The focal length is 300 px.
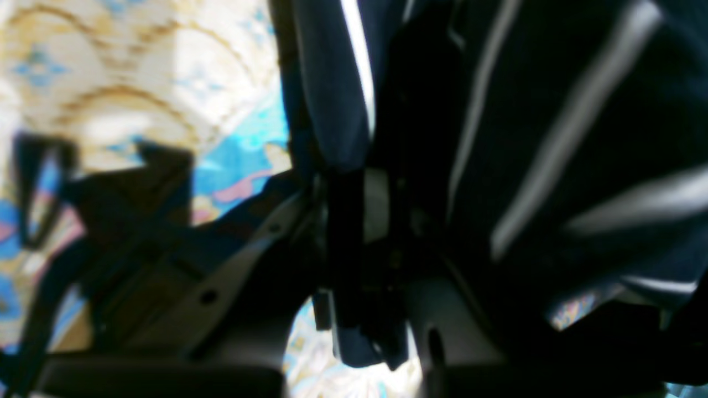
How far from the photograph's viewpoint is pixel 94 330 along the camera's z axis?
9.9 centimetres

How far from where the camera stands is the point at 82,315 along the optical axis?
0.097 meters

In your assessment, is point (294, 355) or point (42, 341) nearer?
point (42, 341)

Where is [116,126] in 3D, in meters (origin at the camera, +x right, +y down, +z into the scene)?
(-0.077, -0.024, 0.095)

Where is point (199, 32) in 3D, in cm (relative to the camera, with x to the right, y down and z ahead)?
(-5.5, -5.8, 10.2)

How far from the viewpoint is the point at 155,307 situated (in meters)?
0.106

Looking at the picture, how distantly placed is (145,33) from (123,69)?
0.044 ft

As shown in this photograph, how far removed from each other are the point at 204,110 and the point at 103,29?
0.034 m

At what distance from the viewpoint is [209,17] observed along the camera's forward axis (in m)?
0.103

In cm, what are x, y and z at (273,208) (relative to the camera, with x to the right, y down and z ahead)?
(-3.5, 0.2, 12.3)

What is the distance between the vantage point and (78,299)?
0.314 feet

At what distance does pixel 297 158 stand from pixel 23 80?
0.271 ft

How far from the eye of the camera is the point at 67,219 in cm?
9.2

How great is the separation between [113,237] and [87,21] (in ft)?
0.216

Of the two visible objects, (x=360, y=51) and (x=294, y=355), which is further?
(x=294, y=355)

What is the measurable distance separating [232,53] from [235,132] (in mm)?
28

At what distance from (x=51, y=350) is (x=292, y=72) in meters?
0.125

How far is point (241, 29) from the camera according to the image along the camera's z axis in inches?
4.27

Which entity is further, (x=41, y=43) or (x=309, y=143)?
(x=309, y=143)

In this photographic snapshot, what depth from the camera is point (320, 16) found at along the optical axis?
0.091 metres

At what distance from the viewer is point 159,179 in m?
0.103
